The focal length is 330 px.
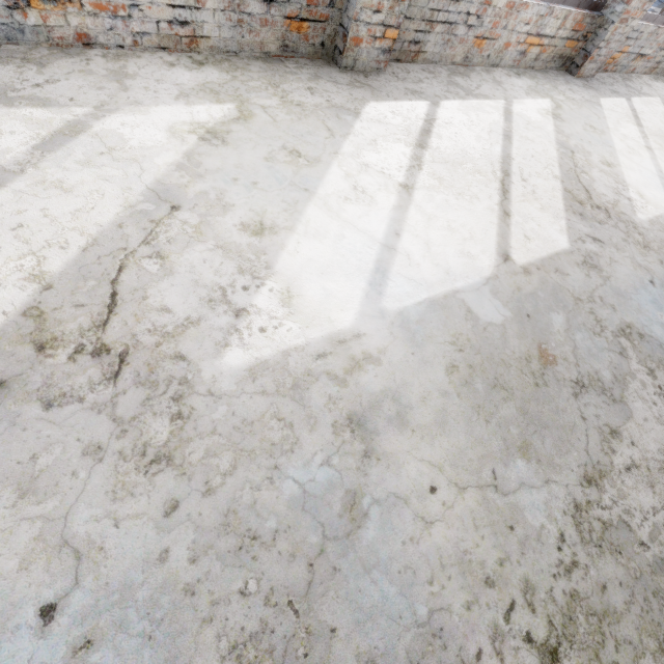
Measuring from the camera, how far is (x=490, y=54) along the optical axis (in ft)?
14.7

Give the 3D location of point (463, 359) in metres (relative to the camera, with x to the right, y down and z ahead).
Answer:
(0.81, 0.17, 2.05)

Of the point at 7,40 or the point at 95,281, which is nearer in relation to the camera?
the point at 95,281

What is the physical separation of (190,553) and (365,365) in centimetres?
114

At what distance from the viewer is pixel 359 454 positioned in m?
1.61

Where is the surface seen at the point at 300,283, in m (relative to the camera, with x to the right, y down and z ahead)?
(-0.19, -0.29, 2.02)

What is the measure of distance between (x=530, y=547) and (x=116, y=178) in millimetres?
3062

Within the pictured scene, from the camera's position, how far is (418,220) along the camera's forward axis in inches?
102

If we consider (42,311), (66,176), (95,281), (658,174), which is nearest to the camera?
(42,311)

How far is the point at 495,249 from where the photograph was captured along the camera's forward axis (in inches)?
105

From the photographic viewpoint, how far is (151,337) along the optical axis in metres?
1.63

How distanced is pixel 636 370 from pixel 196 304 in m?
3.01

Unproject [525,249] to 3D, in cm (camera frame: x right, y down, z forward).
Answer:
(161, -69, 277)

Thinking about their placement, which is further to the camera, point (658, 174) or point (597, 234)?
point (658, 174)

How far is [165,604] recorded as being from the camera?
118cm

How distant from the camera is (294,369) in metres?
1.74

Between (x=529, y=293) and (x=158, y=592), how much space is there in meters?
2.78

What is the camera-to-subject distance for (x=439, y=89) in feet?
12.7

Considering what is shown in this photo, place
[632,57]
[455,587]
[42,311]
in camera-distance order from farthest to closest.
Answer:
[632,57] → [42,311] → [455,587]

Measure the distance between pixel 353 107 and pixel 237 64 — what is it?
1.12 meters

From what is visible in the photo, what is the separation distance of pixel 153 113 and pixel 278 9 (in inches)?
63.9

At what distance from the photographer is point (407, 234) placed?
2.48m
